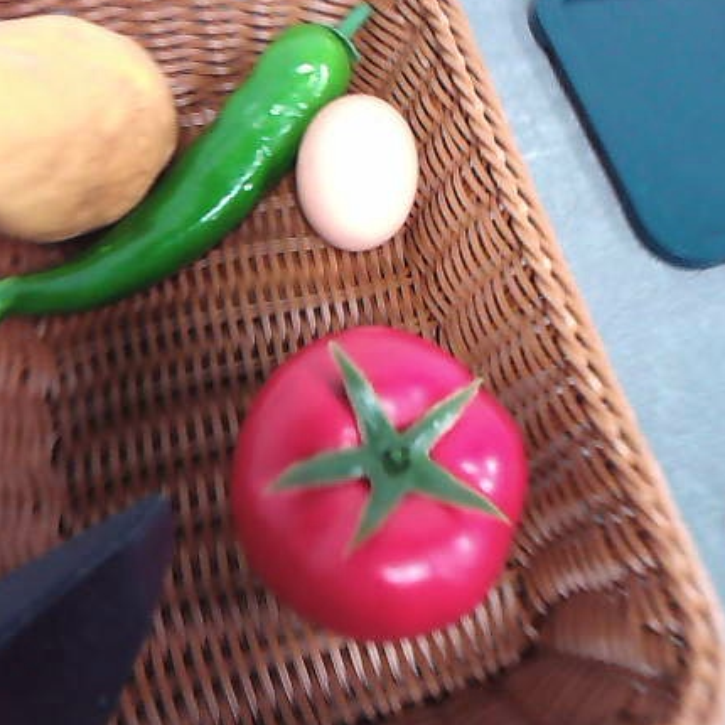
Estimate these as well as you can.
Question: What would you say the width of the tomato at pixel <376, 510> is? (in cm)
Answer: The tomato at pixel <376, 510>: about 7.6 centimetres.

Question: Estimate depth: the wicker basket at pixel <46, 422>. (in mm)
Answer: About 244 millimetres from the camera.

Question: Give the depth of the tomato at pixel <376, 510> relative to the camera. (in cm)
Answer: Roughly 18.5 centimetres from the viewpoint.

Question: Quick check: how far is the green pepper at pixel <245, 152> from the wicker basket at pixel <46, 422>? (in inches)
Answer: It's about 4.4 inches.

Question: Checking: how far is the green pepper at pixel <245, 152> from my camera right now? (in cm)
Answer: Around 27.7 centimetres.

